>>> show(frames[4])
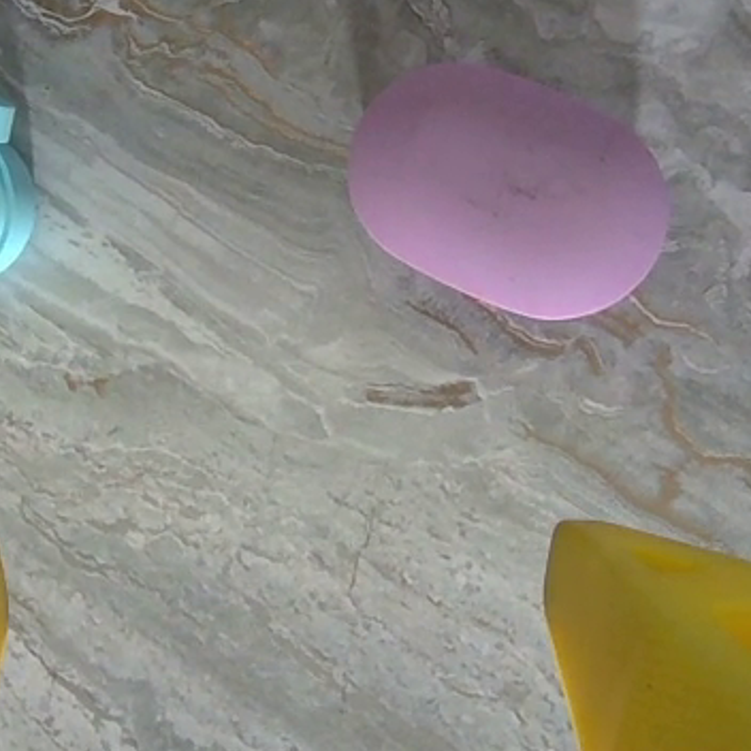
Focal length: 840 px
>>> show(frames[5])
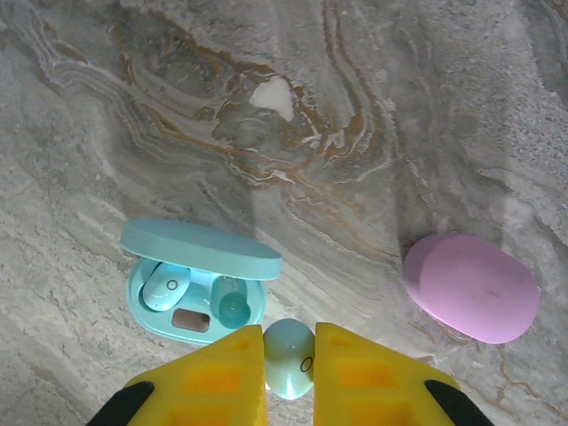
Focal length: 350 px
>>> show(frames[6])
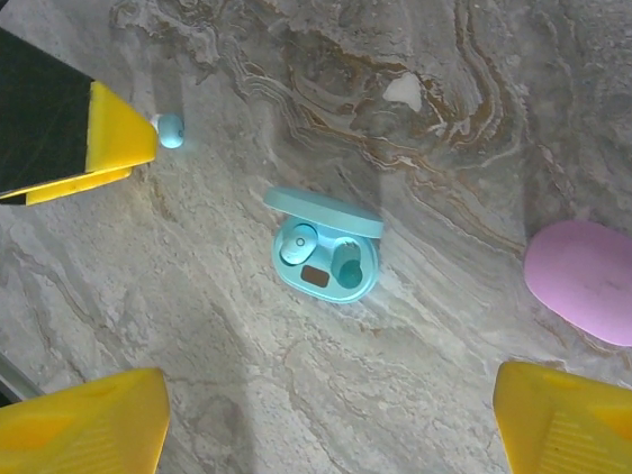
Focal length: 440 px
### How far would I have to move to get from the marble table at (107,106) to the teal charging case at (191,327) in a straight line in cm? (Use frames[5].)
10.6 cm

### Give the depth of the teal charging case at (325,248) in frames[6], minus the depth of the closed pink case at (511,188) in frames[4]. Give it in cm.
7.7 cm

